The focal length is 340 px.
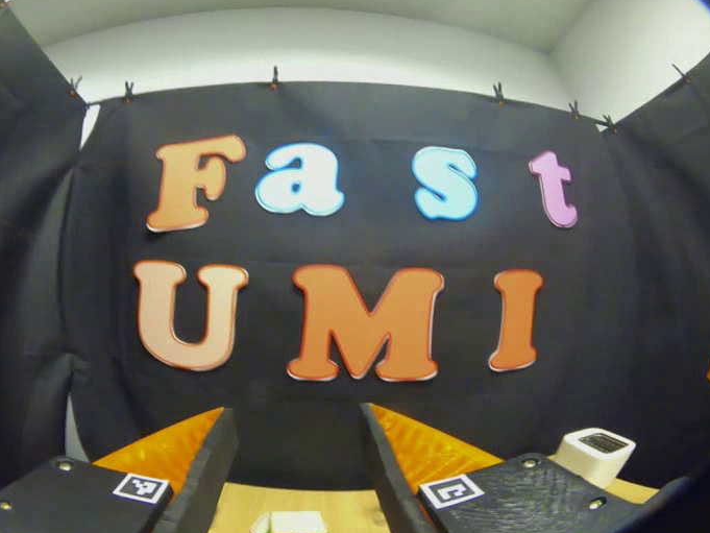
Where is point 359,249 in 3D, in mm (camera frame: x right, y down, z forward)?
(10, -41, 723)

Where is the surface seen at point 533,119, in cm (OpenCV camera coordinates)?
(60.0, -50.7, 86.7)

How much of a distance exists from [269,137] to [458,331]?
0.697 meters

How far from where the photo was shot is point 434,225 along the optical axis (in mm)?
752

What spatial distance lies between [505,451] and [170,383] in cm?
88.7

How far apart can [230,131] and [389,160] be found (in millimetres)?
412

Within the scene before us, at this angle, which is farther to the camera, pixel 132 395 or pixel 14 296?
pixel 132 395

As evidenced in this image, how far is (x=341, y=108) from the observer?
775mm

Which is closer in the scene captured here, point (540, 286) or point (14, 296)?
point (14, 296)

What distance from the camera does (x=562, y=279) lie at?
0.755 meters

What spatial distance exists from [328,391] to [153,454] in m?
0.655

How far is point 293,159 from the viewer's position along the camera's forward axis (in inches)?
28.97

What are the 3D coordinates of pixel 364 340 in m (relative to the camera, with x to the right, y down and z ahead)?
(0.024, 0.181, 0.706)

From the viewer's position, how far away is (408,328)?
71.7 centimetres

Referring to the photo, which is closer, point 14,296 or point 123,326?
point 14,296

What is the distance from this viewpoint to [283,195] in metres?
0.722

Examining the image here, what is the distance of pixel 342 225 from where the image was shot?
0.728 m

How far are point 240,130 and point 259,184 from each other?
0.617ft

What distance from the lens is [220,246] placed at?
70.1 cm

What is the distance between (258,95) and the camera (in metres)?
0.758

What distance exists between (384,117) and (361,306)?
54.1 centimetres
